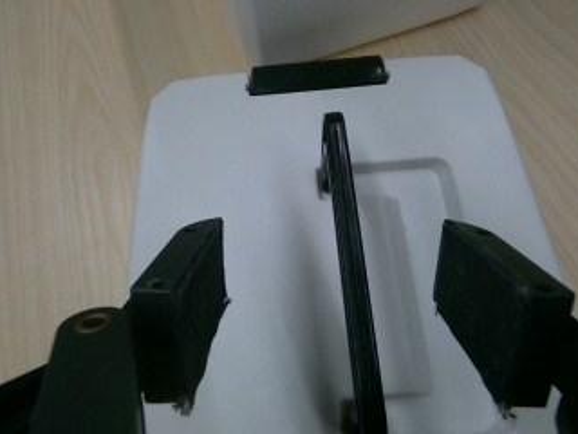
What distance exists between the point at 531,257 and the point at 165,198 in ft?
0.51

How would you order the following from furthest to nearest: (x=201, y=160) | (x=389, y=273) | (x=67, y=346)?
(x=201, y=160)
(x=389, y=273)
(x=67, y=346)

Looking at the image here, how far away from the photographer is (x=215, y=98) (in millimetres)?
195

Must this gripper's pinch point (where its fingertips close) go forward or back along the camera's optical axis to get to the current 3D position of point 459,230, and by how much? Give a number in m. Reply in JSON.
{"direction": "back", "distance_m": 0.023}

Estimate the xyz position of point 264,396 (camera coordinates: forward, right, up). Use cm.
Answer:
(14.2, -0.9, -6.5)

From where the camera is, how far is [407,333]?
15.0 centimetres

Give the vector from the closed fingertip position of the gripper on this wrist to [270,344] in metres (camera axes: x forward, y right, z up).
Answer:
(0.037, -0.017, -0.042)

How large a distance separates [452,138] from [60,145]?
0.21 meters

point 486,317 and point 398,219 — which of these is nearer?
point 486,317

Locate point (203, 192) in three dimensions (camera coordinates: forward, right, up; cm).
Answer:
(17.5, -3.8, 1.1)

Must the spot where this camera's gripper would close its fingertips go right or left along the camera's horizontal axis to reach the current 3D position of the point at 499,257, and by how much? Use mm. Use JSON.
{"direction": "right", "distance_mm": 32}

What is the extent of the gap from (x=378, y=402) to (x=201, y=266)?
5.3 centimetres

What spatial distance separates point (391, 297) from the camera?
15.6 centimetres

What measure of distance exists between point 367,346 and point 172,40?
0.23 metres

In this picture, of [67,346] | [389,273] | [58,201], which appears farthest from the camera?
[58,201]

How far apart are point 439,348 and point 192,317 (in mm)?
109

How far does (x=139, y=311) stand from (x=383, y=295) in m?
0.11

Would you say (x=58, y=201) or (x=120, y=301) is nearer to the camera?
(x=120, y=301)

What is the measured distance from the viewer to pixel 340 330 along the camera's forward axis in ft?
0.49

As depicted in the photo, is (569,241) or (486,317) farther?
(569,241)

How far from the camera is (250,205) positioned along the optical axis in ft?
0.56

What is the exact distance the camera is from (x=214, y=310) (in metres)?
0.09

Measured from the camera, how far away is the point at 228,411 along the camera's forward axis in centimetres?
14.1

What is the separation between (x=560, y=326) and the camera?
0.07 m

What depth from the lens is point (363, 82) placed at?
191 mm

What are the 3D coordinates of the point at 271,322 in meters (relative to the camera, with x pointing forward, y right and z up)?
(0.152, -0.007, -0.041)

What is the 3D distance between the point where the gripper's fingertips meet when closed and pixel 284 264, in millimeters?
52
